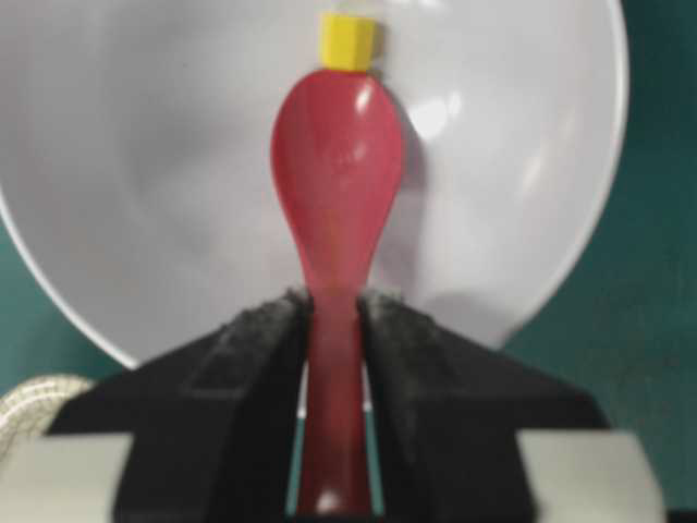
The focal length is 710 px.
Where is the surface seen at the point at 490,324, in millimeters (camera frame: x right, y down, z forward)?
(34, 12, 163)

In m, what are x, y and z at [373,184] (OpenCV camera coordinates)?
(0.008, -0.023, 0.186)

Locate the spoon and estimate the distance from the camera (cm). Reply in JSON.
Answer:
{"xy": [334, 218], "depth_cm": 17.8}

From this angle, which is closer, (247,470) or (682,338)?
(247,470)

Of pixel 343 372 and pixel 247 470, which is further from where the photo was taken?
pixel 343 372

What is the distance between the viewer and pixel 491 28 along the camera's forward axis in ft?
0.599

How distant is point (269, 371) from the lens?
9.9 centimetres

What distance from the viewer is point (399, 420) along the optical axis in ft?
0.333

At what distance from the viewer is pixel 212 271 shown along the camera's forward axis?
0.630 feet

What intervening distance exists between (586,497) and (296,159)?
0.451 ft

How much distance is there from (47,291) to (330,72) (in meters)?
0.095

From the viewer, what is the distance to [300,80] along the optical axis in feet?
0.646

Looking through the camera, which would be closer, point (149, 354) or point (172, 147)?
point (149, 354)

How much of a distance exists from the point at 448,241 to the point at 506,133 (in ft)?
0.104

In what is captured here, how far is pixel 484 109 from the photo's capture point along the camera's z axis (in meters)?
0.189

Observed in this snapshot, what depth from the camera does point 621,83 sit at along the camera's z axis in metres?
0.151

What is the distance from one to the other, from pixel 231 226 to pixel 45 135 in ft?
0.175

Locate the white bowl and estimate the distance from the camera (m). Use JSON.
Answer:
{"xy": [131, 162], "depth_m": 0.190}

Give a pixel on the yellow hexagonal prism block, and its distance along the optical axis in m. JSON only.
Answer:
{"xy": [349, 40], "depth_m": 0.189}

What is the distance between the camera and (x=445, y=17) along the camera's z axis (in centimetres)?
19.1
